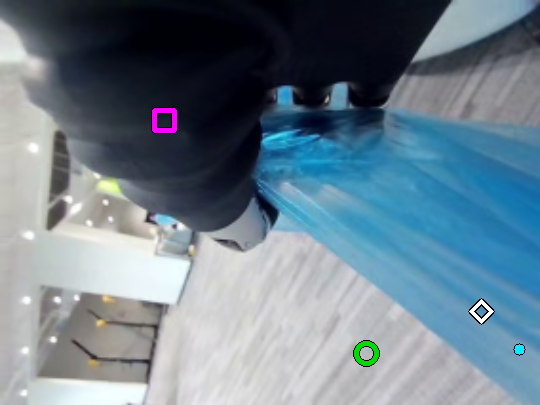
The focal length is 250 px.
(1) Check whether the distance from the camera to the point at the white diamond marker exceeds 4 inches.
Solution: nope
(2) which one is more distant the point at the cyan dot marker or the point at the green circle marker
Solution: the point at the green circle marker
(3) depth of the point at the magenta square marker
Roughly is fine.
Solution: approximately 2 inches
